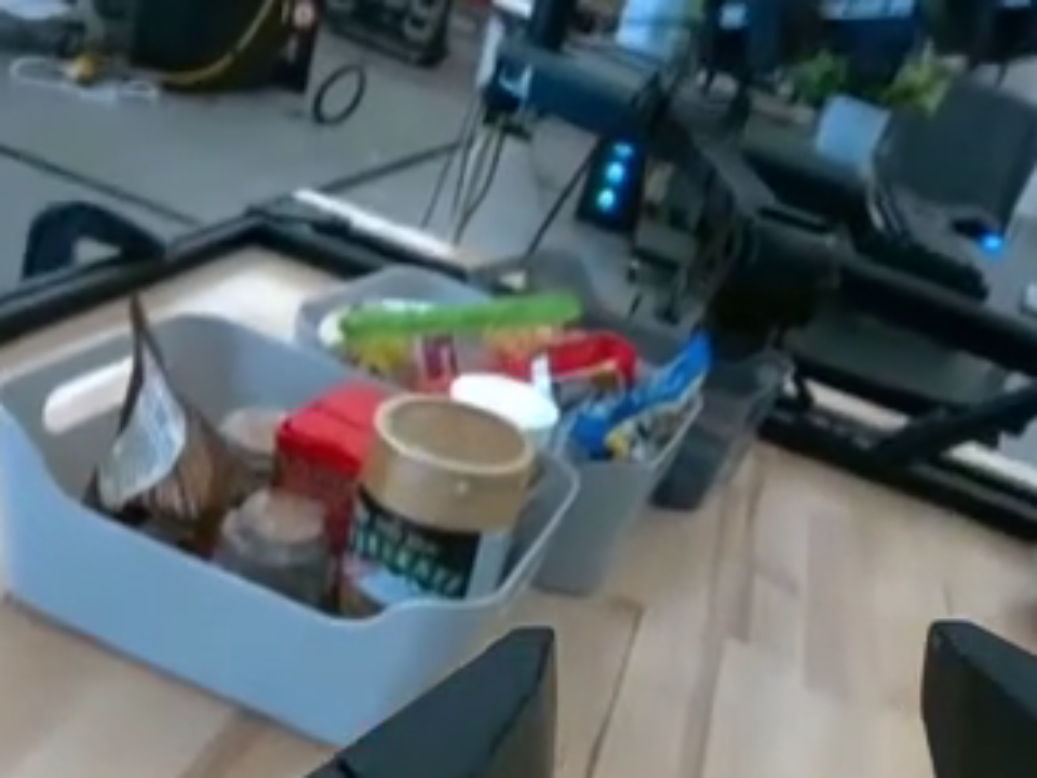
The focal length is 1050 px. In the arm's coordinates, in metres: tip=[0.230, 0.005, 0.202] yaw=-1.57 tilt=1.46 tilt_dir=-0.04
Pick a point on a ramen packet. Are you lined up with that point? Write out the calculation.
Ramen packet: at (170, 471)
Where the gripper would land if it went straight down: below the picture
Offset right in the picture ≈ -0.141 m
Offset up in the picture ≈ 0.242 m
Picture right, in the arm's axes = (cos(yaw), sin(yaw)) = (cos(-1.57), sin(-1.57)) = (0.001, -1.000)
Picture up, in the arm's axes = (-sin(yaw), cos(yaw)) = (1.000, 0.001)
Move = offset right × picture right + offset up × picture up = -0.141 × (0.001, -1.000) + 0.242 × (1.000, 0.001) = (0.242, 0.141) m
Target = tip + move = (0.230, 0.005) + (0.242, 0.141) = (0.472, 0.146) m
Length of the move = √(0.242² + 0.141²) = 0.280 m
Lined up (within 0.02 m)? 0.280 ≥ 0.02, so no
